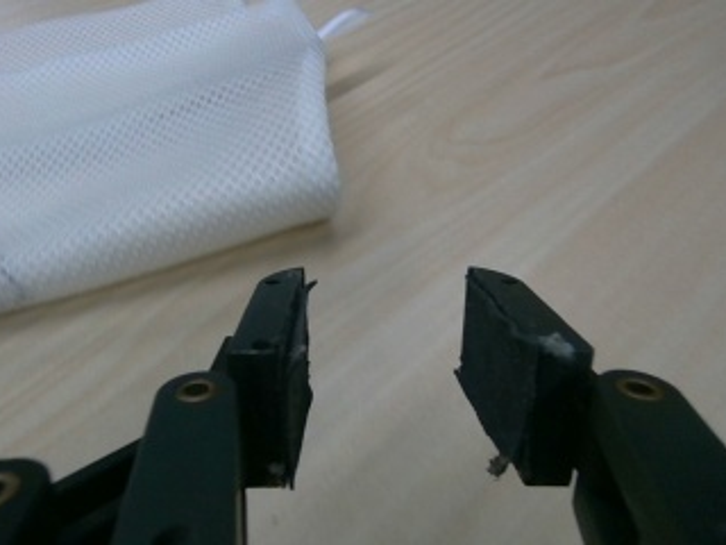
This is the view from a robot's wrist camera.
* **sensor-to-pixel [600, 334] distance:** 17 cm.
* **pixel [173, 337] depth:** 17 cm.
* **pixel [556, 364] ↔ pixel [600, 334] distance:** 11 cm.
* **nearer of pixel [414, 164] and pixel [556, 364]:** Pixel [556, 364].
